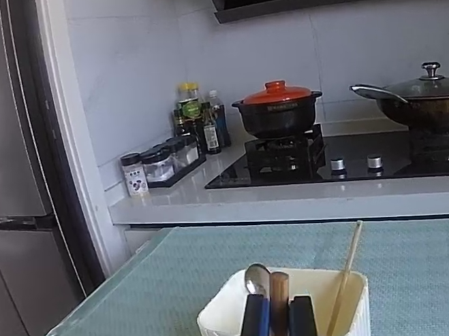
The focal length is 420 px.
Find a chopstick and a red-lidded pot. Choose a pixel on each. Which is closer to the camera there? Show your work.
Chopstick: at (356, 235), depth ~ 77.1 cm
Red-lidded pot: at (281, 109), depth ~ 106.6 cm
Comparison: 77.1 < 106.6
Closer to the camera: chopstick
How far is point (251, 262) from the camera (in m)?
0.773
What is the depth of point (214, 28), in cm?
136.5
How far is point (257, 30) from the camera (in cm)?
133.2
